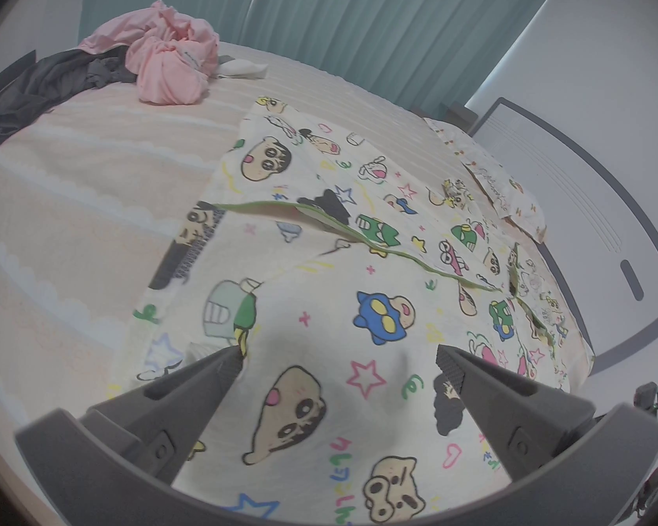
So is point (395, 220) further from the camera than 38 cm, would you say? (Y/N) N
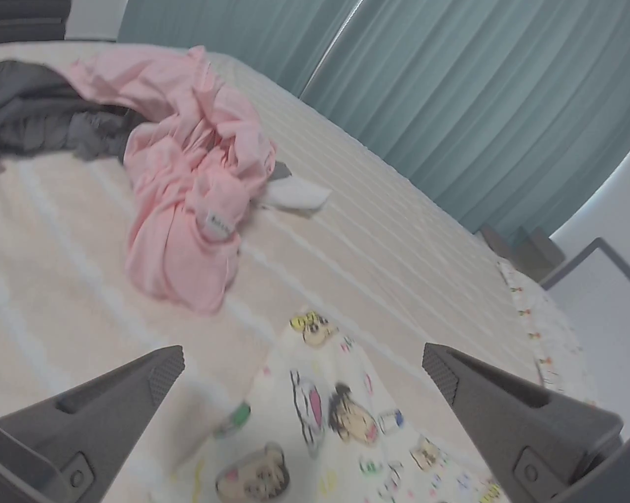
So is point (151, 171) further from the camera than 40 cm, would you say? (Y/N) N
